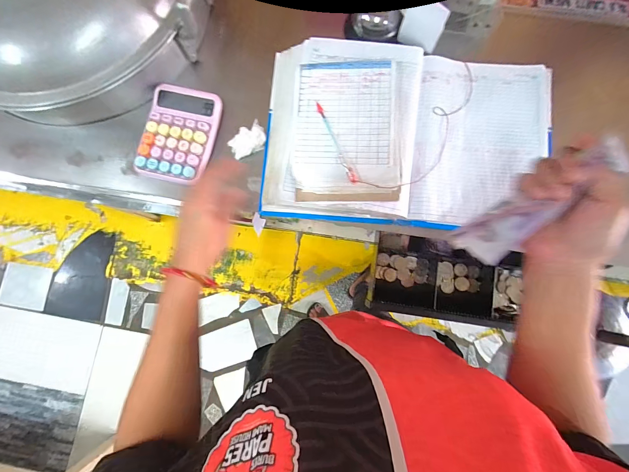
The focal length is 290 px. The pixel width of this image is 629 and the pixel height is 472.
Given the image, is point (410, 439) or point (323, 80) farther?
point (323, 80)

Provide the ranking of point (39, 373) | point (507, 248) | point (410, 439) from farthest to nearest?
point (39, 373) > point (507, 248) > point (410, 439)

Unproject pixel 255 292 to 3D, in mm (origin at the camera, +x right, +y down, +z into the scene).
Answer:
(-273, 261, 1359)

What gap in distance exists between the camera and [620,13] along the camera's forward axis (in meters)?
0.499

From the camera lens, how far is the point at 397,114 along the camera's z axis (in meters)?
0.436

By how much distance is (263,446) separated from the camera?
0.601 feet

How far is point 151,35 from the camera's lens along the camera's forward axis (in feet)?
1.419

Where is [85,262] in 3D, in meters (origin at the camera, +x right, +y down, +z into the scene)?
(-1.123, 0.129, 1.444)

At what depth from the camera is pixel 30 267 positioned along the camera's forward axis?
4.666ft

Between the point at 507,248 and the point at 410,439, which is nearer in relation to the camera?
the point at 410,439

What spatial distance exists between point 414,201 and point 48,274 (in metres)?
1.781

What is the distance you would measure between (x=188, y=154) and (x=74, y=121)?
0.235 m

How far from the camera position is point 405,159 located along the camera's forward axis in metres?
0.433

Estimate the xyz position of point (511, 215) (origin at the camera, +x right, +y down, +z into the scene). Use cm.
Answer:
(19.4, -2.0, 29.0)

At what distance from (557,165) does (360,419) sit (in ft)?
0.931

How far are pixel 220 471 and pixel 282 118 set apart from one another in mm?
430

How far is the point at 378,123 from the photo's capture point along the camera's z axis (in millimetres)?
432

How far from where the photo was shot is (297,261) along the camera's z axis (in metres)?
1.370

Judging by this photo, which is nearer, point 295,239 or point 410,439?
point 410,439

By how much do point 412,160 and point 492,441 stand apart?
359 millimetres

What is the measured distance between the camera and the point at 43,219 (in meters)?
1.422

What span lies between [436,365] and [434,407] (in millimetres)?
52

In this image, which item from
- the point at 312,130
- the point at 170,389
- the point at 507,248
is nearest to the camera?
the point at 507,248
